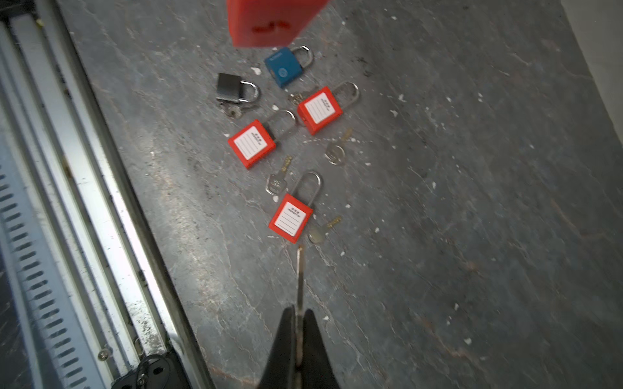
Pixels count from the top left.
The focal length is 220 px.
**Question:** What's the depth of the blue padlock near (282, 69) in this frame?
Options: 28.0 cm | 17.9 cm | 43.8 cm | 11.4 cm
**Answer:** 28.0 cm

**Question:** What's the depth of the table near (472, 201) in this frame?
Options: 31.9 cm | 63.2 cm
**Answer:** 31.9 cm

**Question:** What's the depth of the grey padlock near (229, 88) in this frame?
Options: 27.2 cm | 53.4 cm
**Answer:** 27.2 cm

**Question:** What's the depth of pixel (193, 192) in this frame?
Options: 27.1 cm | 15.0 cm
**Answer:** 27.1 cm

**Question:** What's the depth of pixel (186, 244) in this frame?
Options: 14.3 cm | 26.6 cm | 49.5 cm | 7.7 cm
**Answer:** 26.6 cm

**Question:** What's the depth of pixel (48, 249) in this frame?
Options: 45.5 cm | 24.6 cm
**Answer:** 24.6 cm

